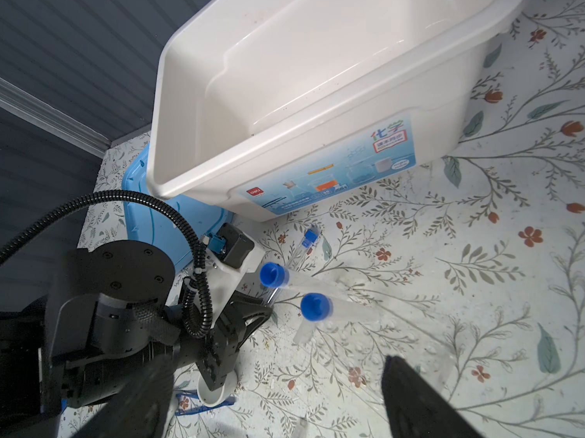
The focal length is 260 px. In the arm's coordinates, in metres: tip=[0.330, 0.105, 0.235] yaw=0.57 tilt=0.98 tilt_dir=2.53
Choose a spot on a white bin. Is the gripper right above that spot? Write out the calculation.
White bin: pixel (313, 90)
Where the gripper would land: (381, 351)
Gap right in the picture ≈ -0.043 m
Gap up in the picture ≈ 0.348 m
Picture right, in the arm's axes = (cos(yaw), sin(yaw)) = (cos(0.57), sin(0.57)) = (0.842, 0.540)
Picture up, in the arm's axes = (-sin(yaw), cos(yaw)) = (-0.540, 0.842)
Move = gap right × picture right + gap up × picture up = -0.043 × (0.842, 0.540) + 0.348 × (-0.540, 0.842) = (-0.224, 0.270) m
Goal = tip + move = (0.330, 0.105) + (-0.224, 0.270) = (0.106, 0.375) m
Length of the move = √((-0.224)² + 0.270²) = 0.351 m
Lined up (within 0.02 m)? 0.351 ≥ 0.02, so no
